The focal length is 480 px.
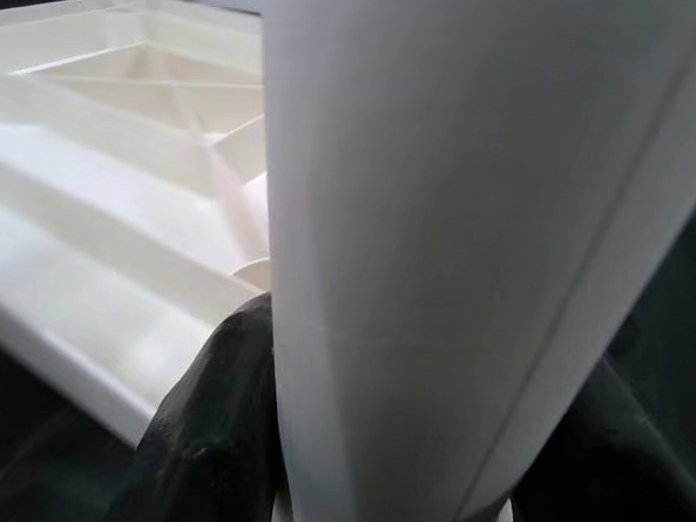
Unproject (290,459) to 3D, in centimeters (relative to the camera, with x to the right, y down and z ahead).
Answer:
(-0.8, 2.6, 6.3)

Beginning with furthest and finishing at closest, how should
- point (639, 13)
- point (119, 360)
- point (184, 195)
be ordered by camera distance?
1. point (184, 195)
2. point (119, 360)
3. point (639, 13)

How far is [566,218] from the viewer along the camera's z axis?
5.3cm

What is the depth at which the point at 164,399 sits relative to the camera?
62 millimetres

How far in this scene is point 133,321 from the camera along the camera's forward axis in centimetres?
17.4

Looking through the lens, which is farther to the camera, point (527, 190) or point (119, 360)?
point (119, 360)

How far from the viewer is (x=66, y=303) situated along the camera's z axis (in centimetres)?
17.5

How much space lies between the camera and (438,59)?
0.154 ft

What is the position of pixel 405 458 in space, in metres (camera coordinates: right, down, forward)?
(0.007, 0.023, 0.055)

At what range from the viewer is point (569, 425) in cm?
5.7

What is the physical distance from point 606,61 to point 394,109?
0.068ft

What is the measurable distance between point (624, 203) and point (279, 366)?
0.148 ft

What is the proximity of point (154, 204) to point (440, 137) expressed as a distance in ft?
0.663

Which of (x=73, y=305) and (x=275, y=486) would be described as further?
(x=73, y=305)

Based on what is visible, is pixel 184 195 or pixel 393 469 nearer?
pixel 393 469

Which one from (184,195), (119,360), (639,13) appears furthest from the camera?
(184,195)

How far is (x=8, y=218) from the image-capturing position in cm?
21.0

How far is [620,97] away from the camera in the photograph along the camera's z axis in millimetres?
47

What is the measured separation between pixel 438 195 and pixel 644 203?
24 mm

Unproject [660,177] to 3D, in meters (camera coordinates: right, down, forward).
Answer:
(0.035, -0.009, 0.053)

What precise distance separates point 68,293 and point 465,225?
175mm

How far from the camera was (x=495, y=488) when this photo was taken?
0.195 feet
